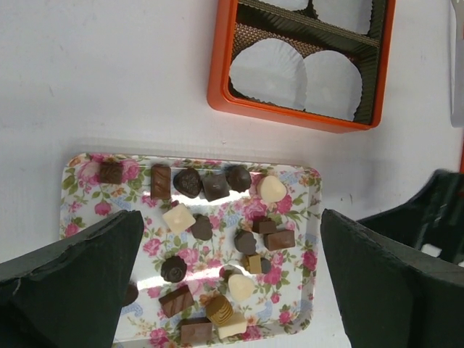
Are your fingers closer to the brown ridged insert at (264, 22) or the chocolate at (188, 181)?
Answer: The chocolate is closer.
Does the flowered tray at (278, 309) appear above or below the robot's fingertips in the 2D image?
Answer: The flowered tray at (278, 309) appears below the robot's fingertips in the 2D image.
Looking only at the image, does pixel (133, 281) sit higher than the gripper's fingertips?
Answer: No.
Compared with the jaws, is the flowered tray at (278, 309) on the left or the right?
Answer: Right, judging by the image.
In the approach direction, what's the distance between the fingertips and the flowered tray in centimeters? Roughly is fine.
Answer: Estimated 5 cm.
